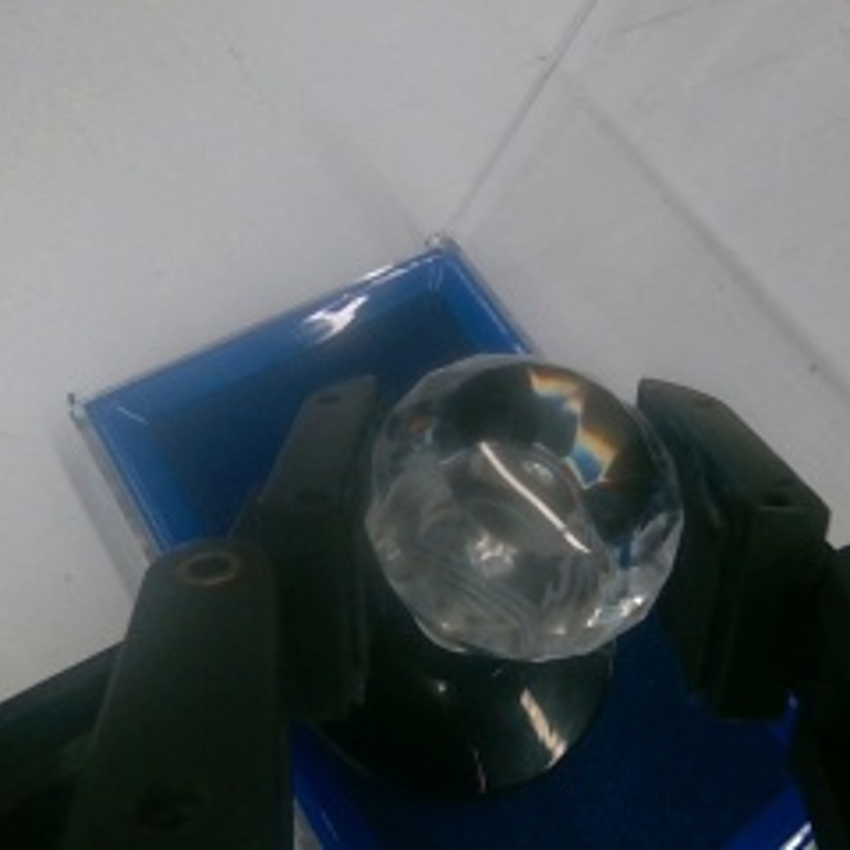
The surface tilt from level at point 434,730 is 24 deg.
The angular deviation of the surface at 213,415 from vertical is 88 deg.
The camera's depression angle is 63 deg.
